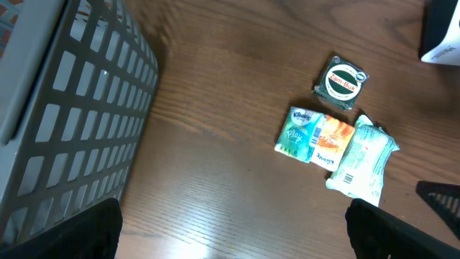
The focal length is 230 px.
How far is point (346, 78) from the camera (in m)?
0.36
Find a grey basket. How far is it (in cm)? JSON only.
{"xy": [79, 92], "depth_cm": 18.2}
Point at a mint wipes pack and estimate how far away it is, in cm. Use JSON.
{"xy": [304, 123], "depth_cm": 34.2}
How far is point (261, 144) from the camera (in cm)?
38.1
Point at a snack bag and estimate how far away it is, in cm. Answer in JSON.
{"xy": [338, 132], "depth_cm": 35.1}
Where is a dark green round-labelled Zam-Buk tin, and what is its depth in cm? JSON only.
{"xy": [339, 87], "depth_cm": 35.9}
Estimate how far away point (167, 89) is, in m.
0.39
